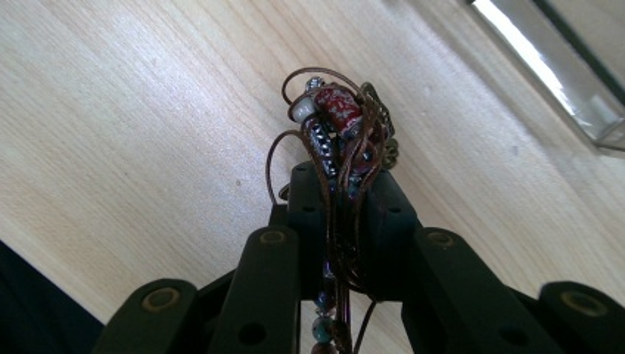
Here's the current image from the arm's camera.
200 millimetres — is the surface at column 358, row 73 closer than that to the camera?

Yes

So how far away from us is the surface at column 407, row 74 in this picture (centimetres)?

Approx. 11.9 centimetres

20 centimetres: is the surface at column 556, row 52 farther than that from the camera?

No

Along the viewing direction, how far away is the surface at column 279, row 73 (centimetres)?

Approx. 12.0 centimetres

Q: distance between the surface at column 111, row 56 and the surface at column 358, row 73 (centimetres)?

Approx. 9.4 centimetres

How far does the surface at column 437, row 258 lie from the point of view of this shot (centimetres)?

Approx. 6.5 centimetres

